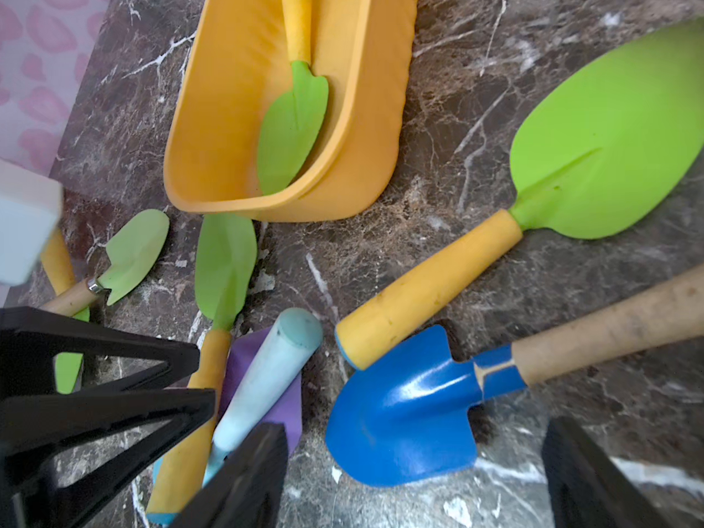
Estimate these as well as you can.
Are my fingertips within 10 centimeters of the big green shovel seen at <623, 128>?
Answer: no
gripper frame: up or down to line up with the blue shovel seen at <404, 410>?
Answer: down
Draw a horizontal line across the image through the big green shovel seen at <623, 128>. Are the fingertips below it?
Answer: yes
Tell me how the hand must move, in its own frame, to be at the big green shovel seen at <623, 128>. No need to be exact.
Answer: 10 centimeters to the right / 5 centimeters up / 11 centimeters forward
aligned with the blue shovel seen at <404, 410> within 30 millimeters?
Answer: no
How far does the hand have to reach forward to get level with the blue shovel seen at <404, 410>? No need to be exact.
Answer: about 7 centimeters
